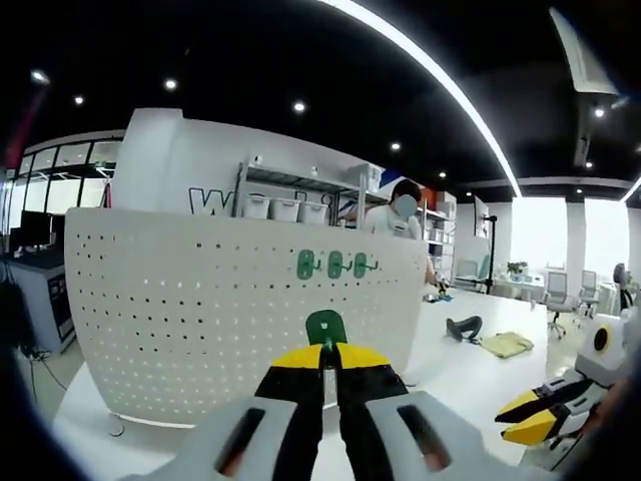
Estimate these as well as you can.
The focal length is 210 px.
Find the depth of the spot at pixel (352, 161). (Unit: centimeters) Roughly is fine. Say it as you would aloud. three hundred forty-two centimetres
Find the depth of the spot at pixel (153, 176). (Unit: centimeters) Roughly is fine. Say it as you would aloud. one hundred sixty-eight centimetres
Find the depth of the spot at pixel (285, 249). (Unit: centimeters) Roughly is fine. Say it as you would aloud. thirty centimetres
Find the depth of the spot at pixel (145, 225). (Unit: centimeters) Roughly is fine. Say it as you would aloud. twenty centimetres
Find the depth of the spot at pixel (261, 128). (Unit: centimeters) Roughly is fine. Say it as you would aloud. two hundred fifty-five centimetres
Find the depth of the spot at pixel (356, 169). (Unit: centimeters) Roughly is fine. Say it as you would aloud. three hundred four centimetres
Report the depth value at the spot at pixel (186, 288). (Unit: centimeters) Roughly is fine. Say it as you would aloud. twenty-three centimetres
